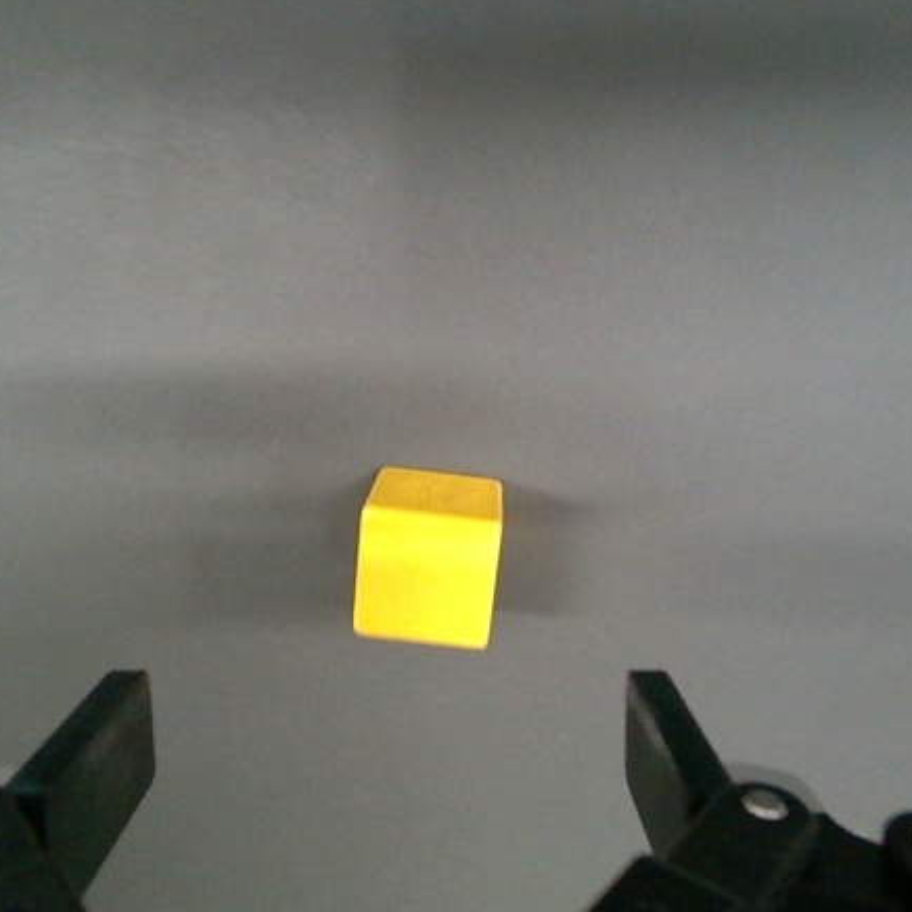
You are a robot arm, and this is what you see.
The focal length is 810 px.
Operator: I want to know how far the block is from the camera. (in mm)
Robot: Somewhere near 276 mm.
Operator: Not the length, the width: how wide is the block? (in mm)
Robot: 47 mm
